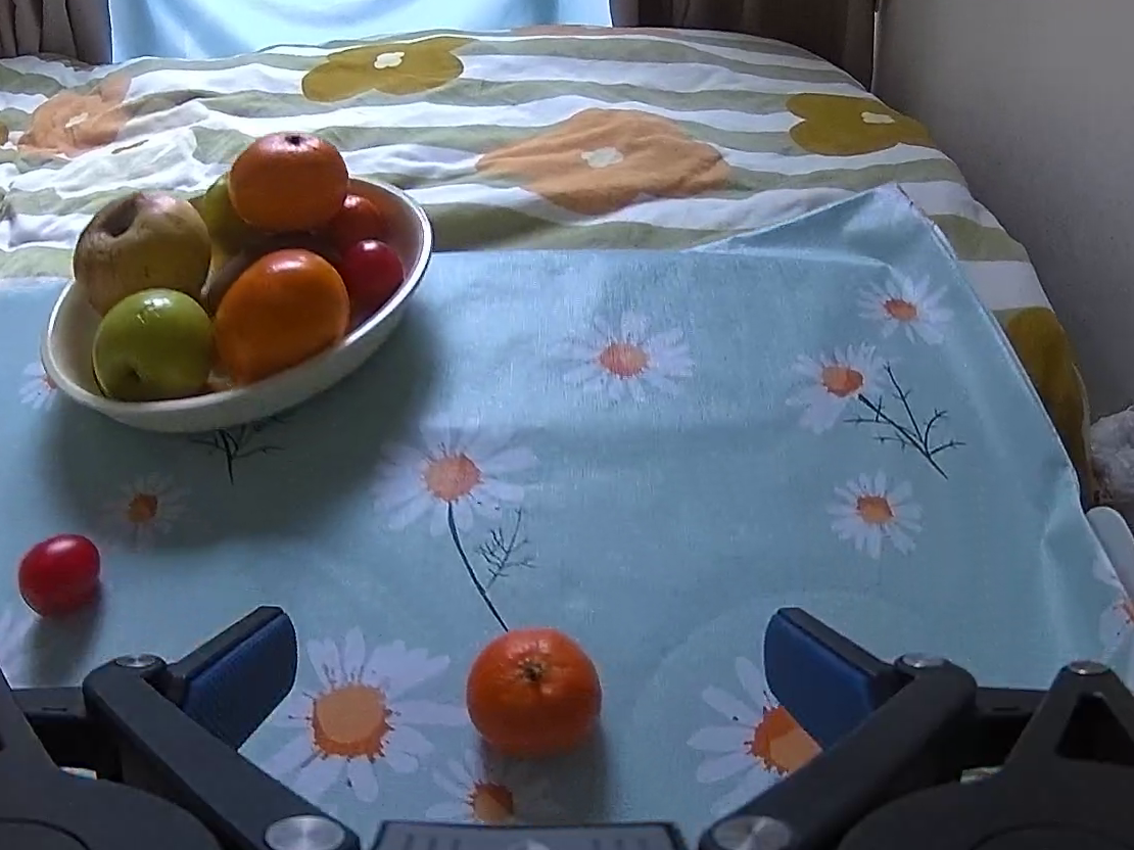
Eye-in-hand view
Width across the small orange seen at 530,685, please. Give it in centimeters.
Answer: 3.7 cm
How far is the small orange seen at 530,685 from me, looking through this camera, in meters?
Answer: 0.199 m
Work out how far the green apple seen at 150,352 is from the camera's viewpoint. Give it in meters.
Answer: 0.285 m
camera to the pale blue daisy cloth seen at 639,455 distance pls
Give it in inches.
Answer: 11.6 in
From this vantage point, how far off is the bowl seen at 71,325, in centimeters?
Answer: 33.5 cm
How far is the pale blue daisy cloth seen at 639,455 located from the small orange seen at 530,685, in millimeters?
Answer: 121 mm
